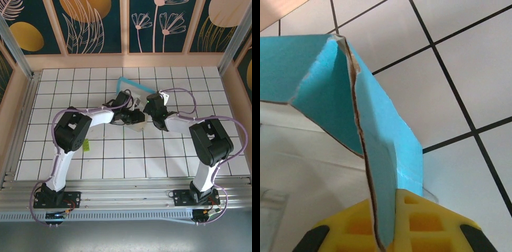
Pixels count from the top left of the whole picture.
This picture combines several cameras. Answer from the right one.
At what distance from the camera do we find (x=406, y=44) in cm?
21.9

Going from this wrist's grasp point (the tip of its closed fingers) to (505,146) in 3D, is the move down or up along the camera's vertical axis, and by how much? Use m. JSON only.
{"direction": "up", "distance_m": 0.021}

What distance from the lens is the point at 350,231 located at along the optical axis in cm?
6.9

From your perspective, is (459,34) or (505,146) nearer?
(505,146)

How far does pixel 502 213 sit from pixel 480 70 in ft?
0.37

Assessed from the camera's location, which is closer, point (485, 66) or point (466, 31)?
point (485, 66)

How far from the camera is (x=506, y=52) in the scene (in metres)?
0.17

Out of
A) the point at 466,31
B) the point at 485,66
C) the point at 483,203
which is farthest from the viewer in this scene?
the point at 466,31

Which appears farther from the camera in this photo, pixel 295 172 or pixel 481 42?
pixel 295 172

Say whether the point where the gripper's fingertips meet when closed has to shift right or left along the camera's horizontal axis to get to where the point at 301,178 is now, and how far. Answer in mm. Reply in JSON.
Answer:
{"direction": "left", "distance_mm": 86}

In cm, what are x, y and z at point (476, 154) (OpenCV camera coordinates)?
(6.8, 2.2, 15.4)

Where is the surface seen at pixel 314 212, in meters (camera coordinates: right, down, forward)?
(-0.066, 0.079, 0.189)

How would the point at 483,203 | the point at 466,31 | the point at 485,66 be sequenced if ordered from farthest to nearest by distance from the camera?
the point at 466,31 → the point at 485,66 → the point at 483,203

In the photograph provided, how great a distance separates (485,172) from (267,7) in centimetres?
38.3

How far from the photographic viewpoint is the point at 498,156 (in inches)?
5.83

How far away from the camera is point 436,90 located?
7.36 inches

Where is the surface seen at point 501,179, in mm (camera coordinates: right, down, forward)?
(80, 38, 142)

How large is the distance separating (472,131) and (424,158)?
0.04 meters

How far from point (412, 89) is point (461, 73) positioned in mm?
45

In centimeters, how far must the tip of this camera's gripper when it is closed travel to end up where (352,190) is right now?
9.7

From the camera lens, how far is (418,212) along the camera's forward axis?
7.1cm

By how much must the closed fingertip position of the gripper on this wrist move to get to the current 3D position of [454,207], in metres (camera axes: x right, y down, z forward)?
(0.046, 0.023, 0.055)

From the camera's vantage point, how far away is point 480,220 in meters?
0.14

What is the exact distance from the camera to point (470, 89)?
175mm

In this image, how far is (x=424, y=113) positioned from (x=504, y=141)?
0.217ft

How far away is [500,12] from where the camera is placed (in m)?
0.19
